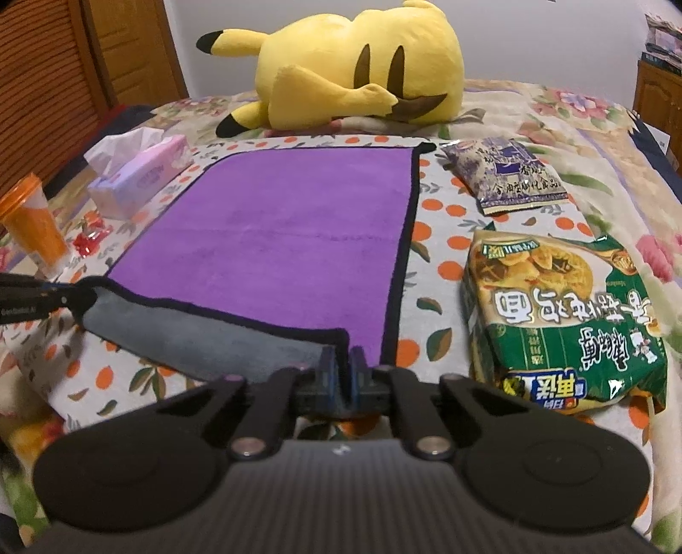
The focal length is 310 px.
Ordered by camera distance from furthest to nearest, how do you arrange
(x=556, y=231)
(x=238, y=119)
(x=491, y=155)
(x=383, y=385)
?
(x=238, y=119) > (x=491, y=155) > (x=556, y=231) > (x=383, y=385)

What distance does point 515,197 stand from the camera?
279 millimetres

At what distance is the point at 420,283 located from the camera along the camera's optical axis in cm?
22.6

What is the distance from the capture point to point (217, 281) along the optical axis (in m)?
0.25

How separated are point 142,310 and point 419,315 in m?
0.21

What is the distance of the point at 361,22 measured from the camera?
0.43 m

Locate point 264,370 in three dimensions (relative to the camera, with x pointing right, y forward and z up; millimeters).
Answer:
(-41, 159, -48)

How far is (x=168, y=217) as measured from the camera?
336mm

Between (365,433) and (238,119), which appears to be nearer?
(365,433)

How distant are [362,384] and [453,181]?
0.962 feet

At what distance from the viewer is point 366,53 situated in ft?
1.39

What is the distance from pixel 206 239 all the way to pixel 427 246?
8.24 inches

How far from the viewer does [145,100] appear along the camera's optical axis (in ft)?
4.26

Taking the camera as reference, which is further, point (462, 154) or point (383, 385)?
point (462, 154)

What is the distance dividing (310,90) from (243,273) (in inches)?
12.92

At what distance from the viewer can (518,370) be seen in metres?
0.13

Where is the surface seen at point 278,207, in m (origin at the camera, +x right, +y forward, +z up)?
(-0.066, 0.313, 0.073)

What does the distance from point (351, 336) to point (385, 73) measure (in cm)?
43.7

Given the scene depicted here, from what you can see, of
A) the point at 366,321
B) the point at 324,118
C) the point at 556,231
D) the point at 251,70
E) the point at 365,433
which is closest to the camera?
the point at 365,433

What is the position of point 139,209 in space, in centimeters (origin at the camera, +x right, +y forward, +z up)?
(-29.1, 37.6, 9.9)

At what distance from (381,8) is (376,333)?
5.211 ft

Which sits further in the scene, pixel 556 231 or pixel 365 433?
pixel 556 231

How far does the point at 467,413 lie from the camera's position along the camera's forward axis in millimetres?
66
